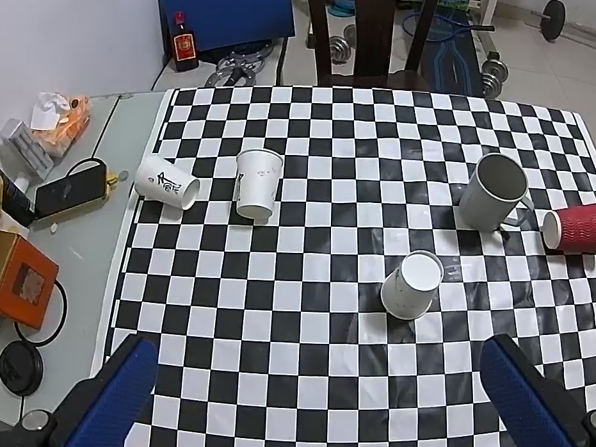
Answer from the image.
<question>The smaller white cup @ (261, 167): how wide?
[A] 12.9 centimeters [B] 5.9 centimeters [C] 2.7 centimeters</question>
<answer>[B] 5.9 centimeters</answer>
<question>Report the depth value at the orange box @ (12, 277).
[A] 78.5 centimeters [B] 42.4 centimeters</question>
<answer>[B] 42.4 centimeters</answer>
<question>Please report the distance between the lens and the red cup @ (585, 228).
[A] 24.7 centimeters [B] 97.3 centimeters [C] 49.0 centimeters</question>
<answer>[C] 49.0 centimeters</answer>
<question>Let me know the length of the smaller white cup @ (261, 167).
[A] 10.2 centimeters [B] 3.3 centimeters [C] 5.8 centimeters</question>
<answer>[A] 10.2 centimeters</answer>
